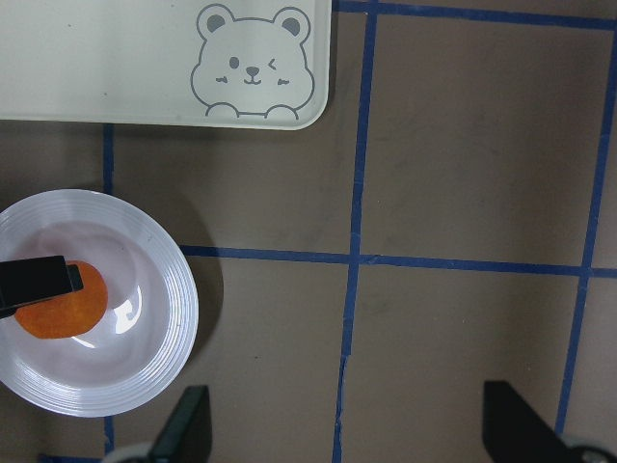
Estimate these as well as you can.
**Does the orange at <67, 315> need to be pushed right or left to be horizontally centred in the photo?**
Right.

**In this photo, is the gripper on the right or the left side of the round white plate at <103, 371>?**
Right.

**Would a 12 in advance of the gripper push its fingertips past the spot where they're even with the orange at <67, 315>? Return a boolean.**
True

